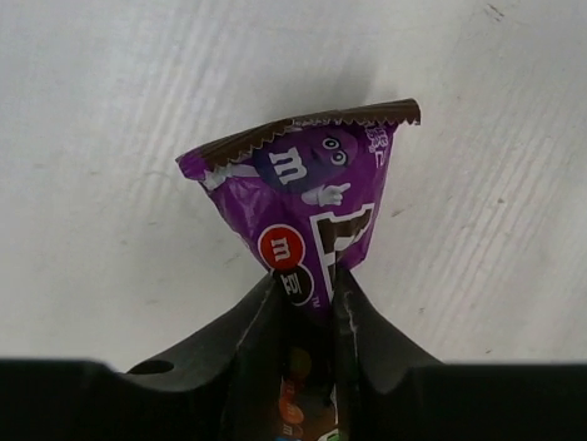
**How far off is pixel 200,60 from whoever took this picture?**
about 15.0 centimetres

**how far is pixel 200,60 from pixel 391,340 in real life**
about 10.3 centimetres

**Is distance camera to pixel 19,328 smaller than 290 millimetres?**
yes

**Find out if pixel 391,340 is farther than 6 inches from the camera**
no

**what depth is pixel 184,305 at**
about 17.5 centimetres

